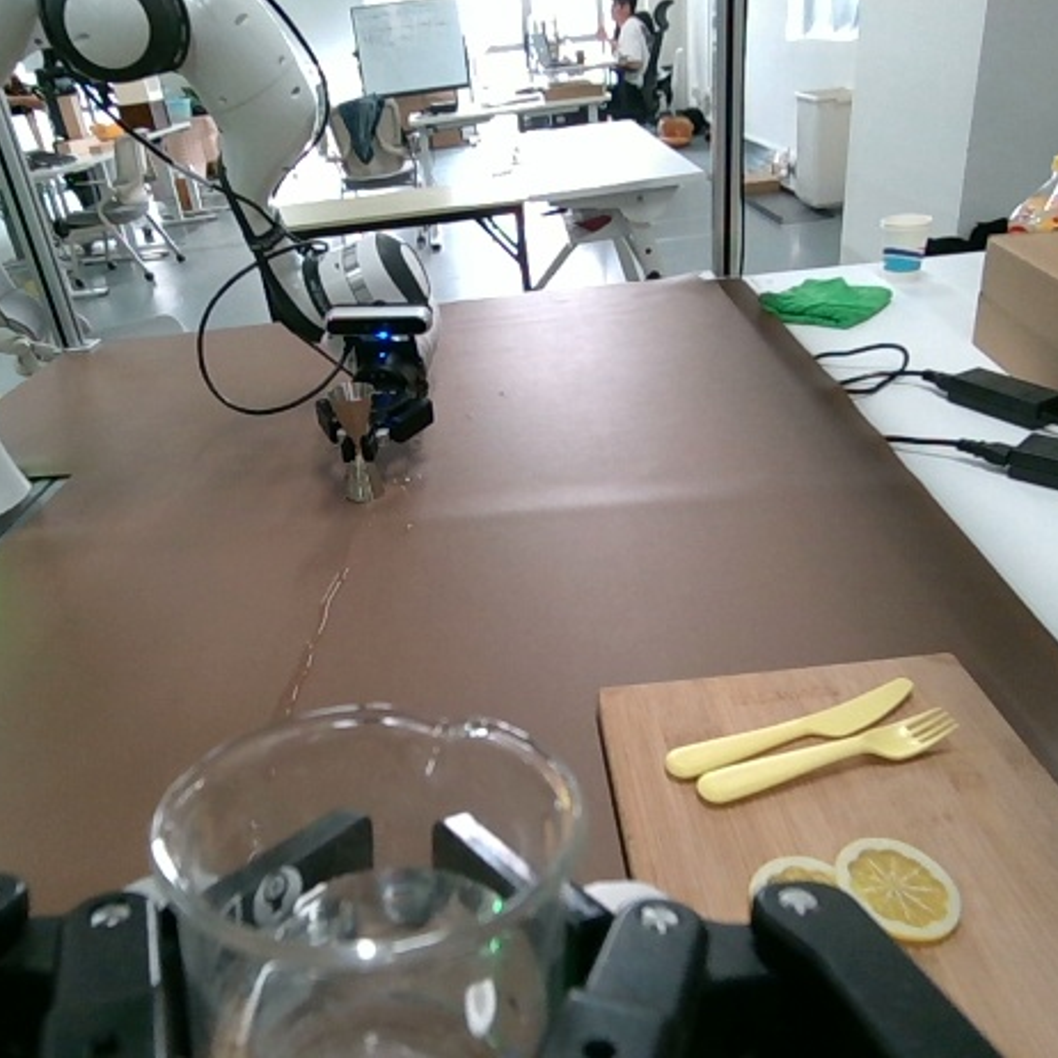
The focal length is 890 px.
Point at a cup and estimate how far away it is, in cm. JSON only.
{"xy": [385, 976], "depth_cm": 10.6}
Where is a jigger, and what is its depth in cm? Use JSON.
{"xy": [351, 399], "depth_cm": 88.5}
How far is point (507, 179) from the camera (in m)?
2.695
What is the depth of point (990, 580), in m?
0.675
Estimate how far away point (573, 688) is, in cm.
62.8
